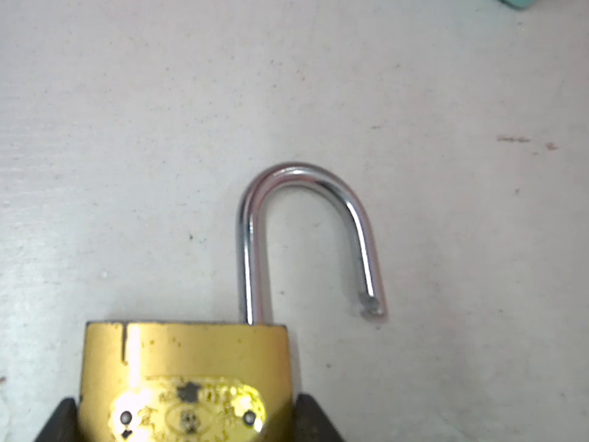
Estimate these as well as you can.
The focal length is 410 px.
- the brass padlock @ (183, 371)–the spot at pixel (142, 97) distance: 8 centimeters
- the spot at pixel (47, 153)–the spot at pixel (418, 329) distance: 11 centimeters
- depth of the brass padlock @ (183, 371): 9 centimeters
